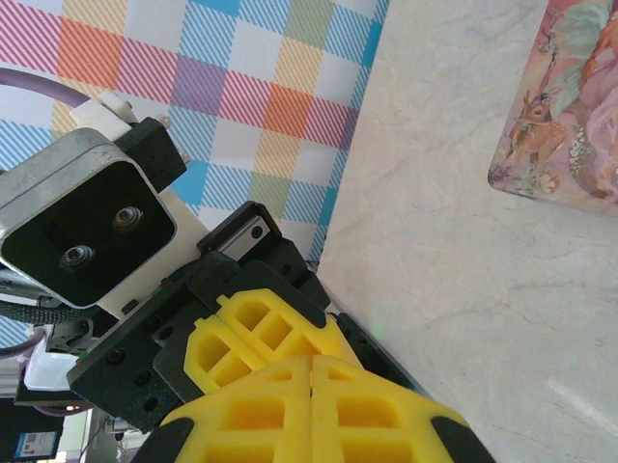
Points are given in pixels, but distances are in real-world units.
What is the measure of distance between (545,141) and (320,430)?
31.6cm

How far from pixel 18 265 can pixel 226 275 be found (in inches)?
2.51

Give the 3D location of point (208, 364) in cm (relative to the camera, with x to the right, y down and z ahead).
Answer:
(-3.2, 4.3, 12.5)

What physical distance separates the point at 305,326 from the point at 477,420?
0.383 meters

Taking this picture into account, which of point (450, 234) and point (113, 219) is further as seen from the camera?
point (450, 234)

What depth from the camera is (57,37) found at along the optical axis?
1.932 ft

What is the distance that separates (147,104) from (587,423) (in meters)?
0.729

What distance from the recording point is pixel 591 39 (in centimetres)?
27.2

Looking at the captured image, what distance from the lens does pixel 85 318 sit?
0.239 meters

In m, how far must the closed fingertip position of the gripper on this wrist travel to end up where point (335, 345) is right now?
0.028

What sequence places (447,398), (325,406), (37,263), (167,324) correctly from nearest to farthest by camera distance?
1. (325,406)
2. (37,263)
3. (167,324)
4. (447,398)

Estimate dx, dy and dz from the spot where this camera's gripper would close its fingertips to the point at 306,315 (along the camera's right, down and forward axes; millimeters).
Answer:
(-1, -7, 35)

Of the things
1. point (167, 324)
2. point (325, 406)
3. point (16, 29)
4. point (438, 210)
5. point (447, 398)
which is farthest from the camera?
point (16, 29)

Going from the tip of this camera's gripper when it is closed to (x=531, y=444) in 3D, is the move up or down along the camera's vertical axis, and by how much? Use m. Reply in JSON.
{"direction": "down", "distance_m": 0.165}

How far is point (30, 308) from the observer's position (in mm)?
216

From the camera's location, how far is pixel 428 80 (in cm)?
56.0

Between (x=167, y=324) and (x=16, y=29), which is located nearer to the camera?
(x=167, y=324)

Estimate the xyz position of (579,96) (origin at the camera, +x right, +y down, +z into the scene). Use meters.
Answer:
(0.201, -0.099, 0.275)

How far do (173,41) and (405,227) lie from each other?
0.500m

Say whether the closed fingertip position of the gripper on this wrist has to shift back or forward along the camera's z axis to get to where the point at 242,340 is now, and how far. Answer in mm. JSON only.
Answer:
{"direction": "forward", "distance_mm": 32}

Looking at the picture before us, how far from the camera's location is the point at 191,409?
6.7cm

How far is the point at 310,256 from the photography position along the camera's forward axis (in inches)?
34.42

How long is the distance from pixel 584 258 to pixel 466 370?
17.8 cm

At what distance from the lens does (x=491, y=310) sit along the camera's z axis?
41.3 centimetres

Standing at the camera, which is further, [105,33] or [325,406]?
[105,33]

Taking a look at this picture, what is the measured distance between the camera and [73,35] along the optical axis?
59.5cm

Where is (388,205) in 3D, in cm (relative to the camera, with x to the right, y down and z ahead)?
(13.5, -4.3, 60.8)
